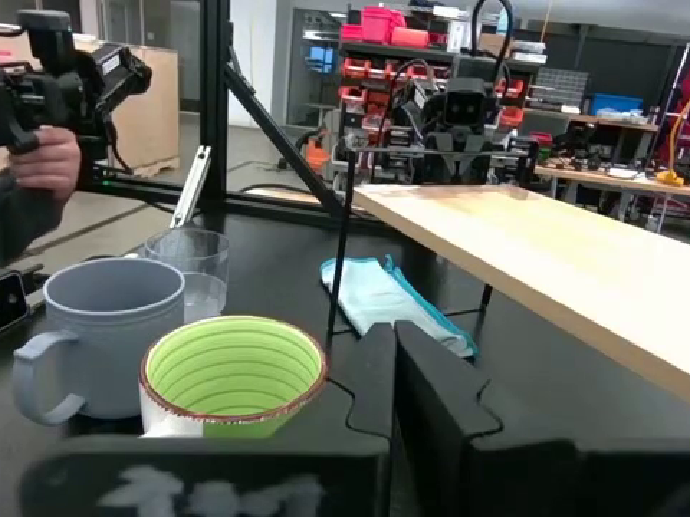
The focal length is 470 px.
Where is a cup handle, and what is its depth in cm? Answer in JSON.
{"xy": [29, 354], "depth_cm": 25.6}
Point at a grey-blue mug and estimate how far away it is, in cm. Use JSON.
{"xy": [115, 296], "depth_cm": 34.7}
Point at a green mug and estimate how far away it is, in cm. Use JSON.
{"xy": [233, 372], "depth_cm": 26.7}
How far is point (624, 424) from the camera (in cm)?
37.1
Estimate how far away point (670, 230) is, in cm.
353.3
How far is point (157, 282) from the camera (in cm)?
34.8
